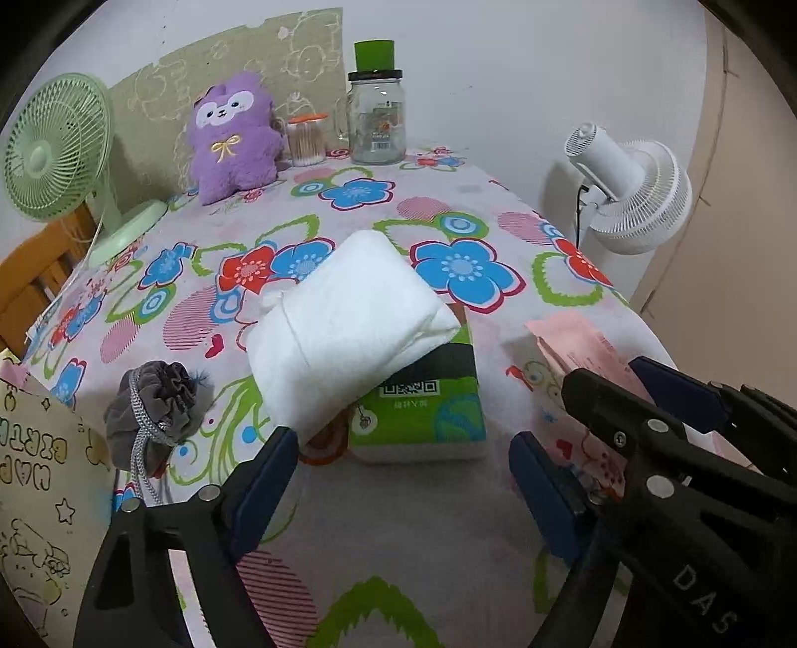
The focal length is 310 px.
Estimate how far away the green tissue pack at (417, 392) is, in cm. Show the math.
Real span ~ 4.8 cm
Opposite edges: (358, 402), (478, 383)
Span in the image = sqrt((478 - 358)**2 + (402 - 383)**2) = 121 px
Distance from the camera = focal length * real span / span in the image = 310 * 4.8 / 121 = 12.3 cm
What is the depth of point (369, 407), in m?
0.115
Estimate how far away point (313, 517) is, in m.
0.111
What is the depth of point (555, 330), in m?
0.125
